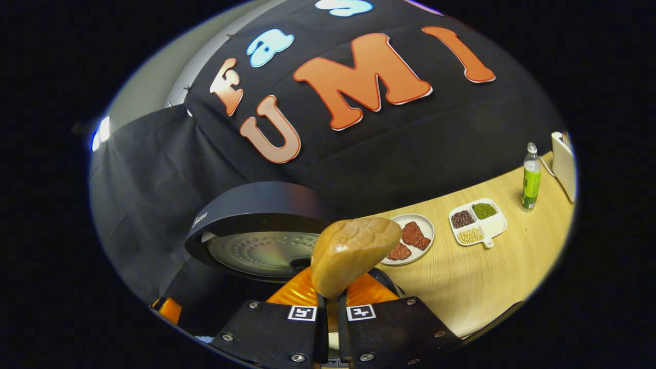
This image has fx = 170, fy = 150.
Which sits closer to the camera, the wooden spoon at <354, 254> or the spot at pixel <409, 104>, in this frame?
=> That's the wooden spoon at <354, 254>.
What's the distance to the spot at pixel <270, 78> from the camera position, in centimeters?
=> Roughly 48.4 cm.
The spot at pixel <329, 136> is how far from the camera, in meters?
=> I'd estimate 0.567 m.
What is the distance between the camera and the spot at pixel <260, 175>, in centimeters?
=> Around 86.3 cm.
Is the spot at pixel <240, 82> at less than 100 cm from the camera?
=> Yes
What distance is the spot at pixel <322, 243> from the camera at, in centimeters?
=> Maybe 7.8 cm.
